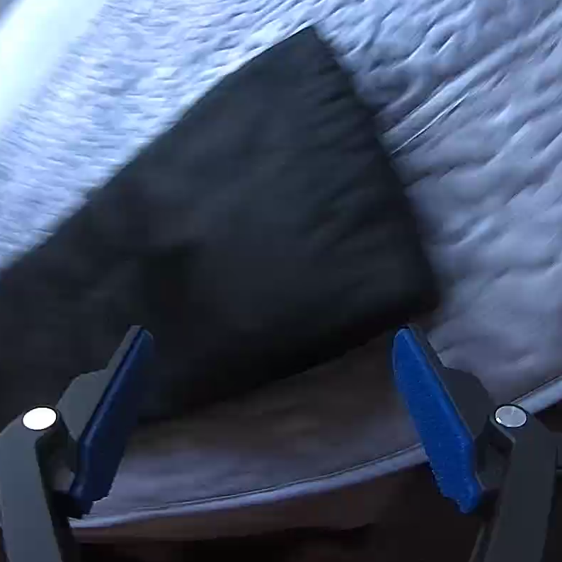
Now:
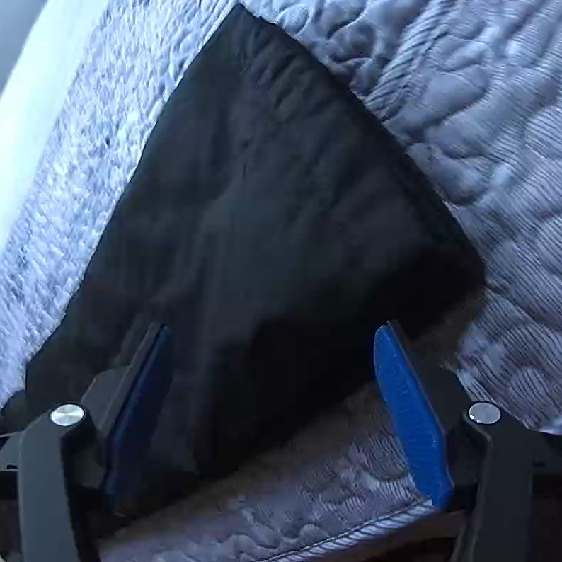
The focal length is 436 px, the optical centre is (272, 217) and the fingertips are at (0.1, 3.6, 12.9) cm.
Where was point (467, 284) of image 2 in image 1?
[425, 307]
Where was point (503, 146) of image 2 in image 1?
[488, 208]
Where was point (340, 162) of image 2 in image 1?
[364, 204]
